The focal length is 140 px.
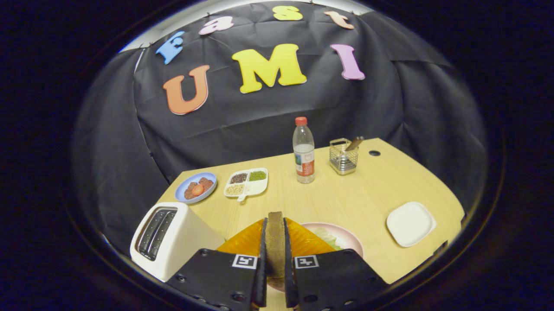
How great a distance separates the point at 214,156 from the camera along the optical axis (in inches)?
29.26

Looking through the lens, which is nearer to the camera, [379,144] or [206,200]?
[206,200]

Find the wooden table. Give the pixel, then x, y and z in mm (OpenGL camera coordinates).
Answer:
(346, 198), at (184, -133, -348)

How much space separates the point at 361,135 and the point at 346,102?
26.0 centimetres

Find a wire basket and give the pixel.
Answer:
[343, 157]

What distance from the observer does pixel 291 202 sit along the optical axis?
0.373 m

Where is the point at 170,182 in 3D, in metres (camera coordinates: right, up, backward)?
(-0.773, -0.195, -0.732)

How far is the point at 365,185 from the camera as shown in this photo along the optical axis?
1.239 feet

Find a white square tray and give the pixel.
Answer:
[410, 223]

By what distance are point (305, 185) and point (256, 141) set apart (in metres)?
0.418

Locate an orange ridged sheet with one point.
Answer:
[244, 242]

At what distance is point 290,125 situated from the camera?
0.716 meters

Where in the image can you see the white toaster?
(173, 242)

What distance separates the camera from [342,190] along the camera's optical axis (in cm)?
38.2

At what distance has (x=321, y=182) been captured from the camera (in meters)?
0.441

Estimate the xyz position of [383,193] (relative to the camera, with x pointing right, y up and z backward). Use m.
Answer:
(0.308, -0.124, -0.321)

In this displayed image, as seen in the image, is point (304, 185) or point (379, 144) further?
point (379, 144)

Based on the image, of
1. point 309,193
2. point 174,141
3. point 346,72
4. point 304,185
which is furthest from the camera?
point 174,141

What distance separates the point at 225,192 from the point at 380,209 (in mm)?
479

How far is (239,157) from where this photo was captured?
2.508 ft

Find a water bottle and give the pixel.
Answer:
(304, 151)

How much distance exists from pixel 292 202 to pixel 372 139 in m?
0.683

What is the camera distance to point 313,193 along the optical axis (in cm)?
39.9
